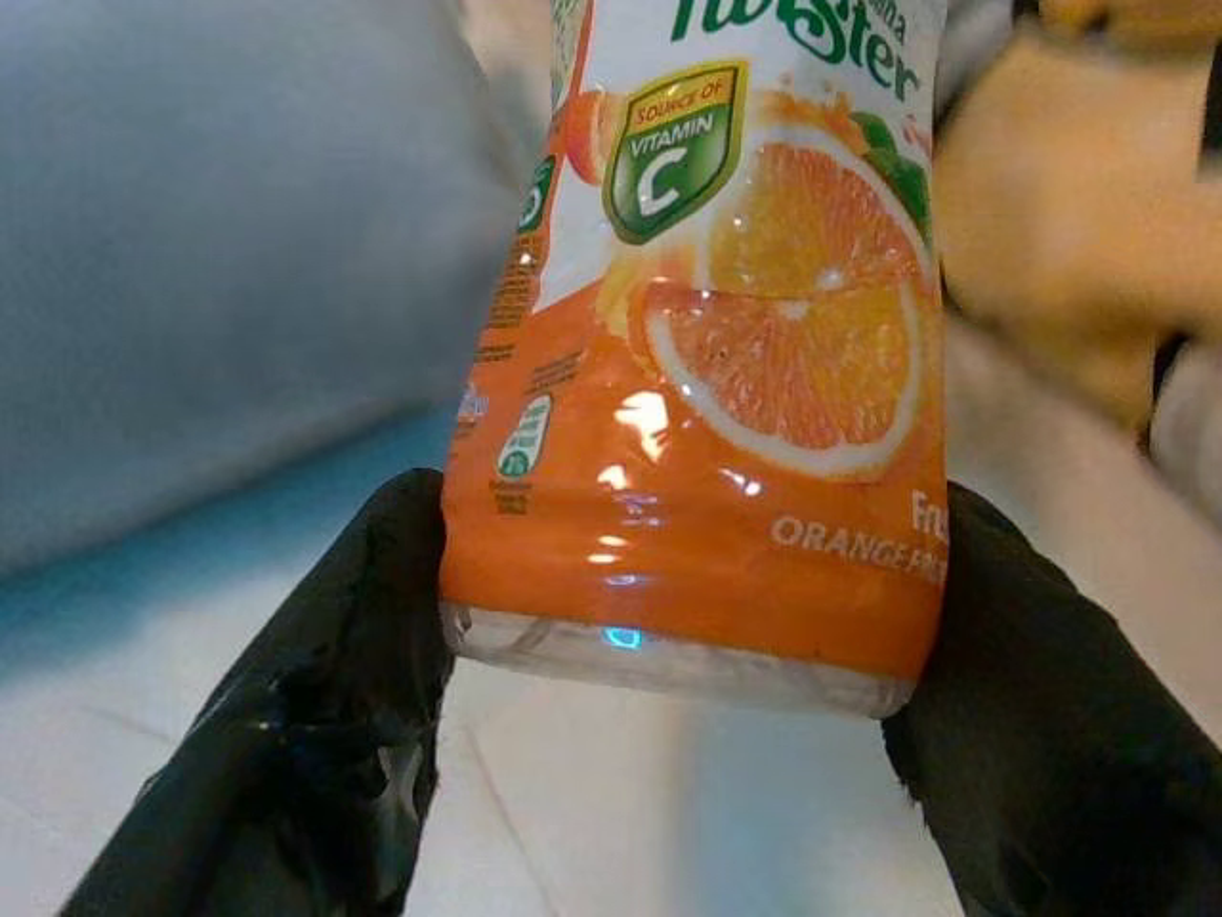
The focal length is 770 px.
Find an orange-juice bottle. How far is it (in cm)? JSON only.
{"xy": [707, 342], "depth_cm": 7.1}
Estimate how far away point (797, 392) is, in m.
0.070
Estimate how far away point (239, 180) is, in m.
0.154
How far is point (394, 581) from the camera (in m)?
0.074
